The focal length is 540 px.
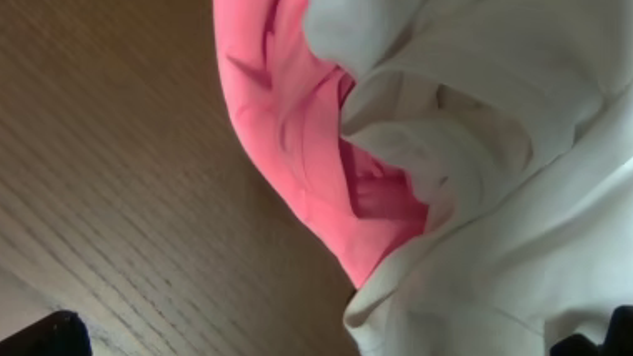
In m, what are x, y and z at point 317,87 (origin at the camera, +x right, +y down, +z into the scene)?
(0.001, -0.039, 0.229)

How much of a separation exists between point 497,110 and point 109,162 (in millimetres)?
170

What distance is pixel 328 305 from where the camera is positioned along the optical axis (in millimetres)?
263

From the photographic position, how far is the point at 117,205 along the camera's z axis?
0.820 ft

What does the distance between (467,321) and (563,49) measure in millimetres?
120

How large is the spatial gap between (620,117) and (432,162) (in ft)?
0.232

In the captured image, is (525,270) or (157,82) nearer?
(525,270)

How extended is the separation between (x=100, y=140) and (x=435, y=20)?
0.514 feet

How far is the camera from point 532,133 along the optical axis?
18.5 centimetres

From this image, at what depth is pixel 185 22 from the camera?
0.253 meters

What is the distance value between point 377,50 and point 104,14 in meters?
0.130

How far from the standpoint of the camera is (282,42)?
0.228 metres

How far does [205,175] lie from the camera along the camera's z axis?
255mm

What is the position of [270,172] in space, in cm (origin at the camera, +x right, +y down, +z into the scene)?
(-2.0, -0.3, 24.5)

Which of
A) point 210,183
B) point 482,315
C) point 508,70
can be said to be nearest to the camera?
point 508,70

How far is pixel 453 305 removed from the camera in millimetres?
232

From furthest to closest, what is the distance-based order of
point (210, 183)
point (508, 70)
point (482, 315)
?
point (210, 183) → point (482, 315) → point (508, 70)

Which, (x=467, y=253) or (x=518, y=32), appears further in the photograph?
(x=467, y=253)

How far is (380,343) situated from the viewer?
25.2 cm

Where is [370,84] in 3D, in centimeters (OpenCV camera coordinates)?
(2.2, -3.8, 21.6)

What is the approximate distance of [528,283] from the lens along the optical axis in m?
0.219

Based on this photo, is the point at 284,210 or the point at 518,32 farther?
the point at 284,210

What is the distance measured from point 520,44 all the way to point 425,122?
0.145 feet
